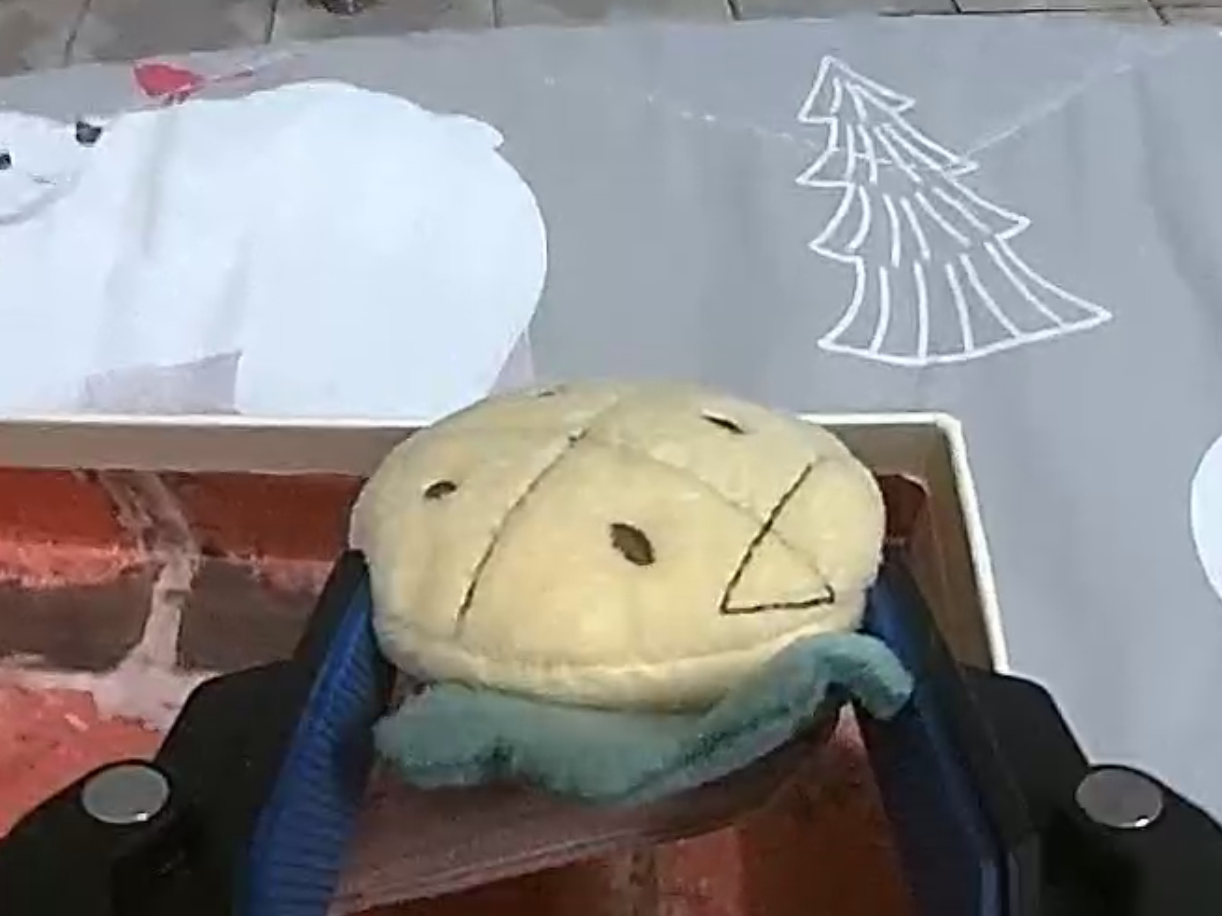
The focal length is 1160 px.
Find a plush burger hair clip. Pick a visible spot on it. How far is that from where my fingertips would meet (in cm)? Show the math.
Where the fingertips would meet: pixel (615, 611), depth ≈ 12.9 cm
Plush burger hair clip: pixel (612, 584), depth ≈ 10.4 cm
Ahead = object depth − fingertip depth = 10.4 − 12.9 = -2.5 cm
Right of the fingertips ≈ 0.0 cm
Down from the fingertips ≈ -1.0 cm
Distance = √(ahead² + right² + down²) = √((-2.5)² + 0.0² + (-1.0)²) = 2.7 cm
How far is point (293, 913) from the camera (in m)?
0.075
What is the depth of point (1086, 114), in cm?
23.5
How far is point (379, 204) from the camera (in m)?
0.227
